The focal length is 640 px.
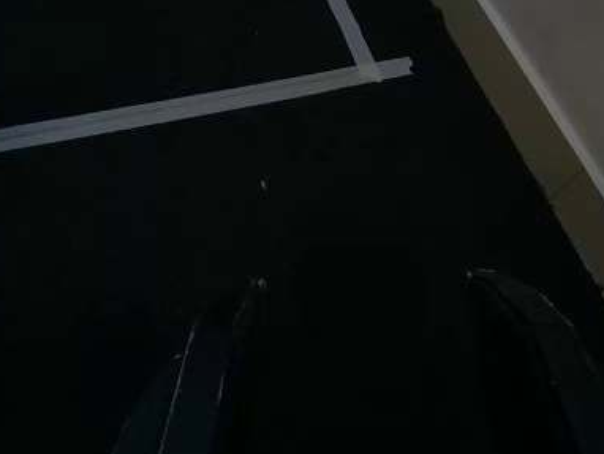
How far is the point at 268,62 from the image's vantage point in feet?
3.286

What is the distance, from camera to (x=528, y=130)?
997mm

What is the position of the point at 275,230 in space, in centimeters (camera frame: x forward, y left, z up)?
(87.4, 3.5, -0.3)

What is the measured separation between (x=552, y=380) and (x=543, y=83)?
97.5 centimetres

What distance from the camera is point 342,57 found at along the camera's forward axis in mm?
1037

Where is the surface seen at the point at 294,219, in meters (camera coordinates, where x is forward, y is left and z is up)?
(0.886, 0.010, 0.012)

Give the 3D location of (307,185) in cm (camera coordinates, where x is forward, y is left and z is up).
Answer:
(91.3, -0.8, 5.9)

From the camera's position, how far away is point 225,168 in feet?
2.952

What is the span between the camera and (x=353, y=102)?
3.275 ft

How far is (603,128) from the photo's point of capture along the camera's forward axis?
34.94 inches

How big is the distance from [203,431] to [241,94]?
92.1cm

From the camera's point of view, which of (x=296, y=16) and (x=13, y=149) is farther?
(x=296, y=16)

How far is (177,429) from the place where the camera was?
0.073 meters

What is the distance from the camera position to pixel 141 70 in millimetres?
948

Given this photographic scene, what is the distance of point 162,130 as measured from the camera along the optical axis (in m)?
0.907

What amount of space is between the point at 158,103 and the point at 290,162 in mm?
209

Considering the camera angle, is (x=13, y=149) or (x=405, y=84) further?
(x=405, y=84)

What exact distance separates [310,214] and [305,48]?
30.5 cm

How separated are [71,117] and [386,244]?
0.471 m

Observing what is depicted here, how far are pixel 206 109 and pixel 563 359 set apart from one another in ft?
2.934
